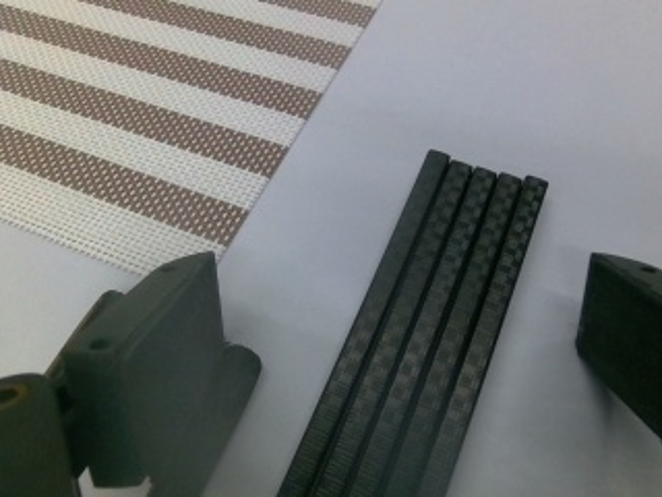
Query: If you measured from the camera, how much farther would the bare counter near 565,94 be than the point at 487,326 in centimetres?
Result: 3.7 centimetres.
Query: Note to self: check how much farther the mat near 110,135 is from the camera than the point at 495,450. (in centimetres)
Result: 4.6 centimetres.
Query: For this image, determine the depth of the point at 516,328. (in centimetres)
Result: 9.9 centimetres.
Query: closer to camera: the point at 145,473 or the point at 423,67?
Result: The point at 145,473.
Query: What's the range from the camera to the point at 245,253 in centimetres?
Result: 11.2 centimetres.
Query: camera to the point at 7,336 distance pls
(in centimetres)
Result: 10.6 centimetres.
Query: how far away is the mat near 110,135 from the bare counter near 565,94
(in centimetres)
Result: 13.6 centimetres.
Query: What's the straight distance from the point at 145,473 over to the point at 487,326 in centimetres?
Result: 6.8 centimetres.
